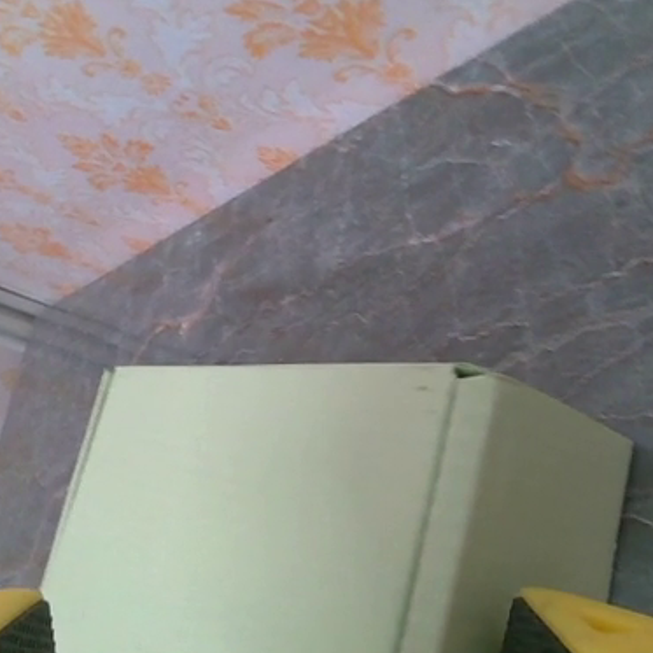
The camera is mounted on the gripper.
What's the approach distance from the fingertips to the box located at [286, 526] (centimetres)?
Only counting the approach direction, the box located at [286, 526] is forward of the fingertip plane by 3 cm.

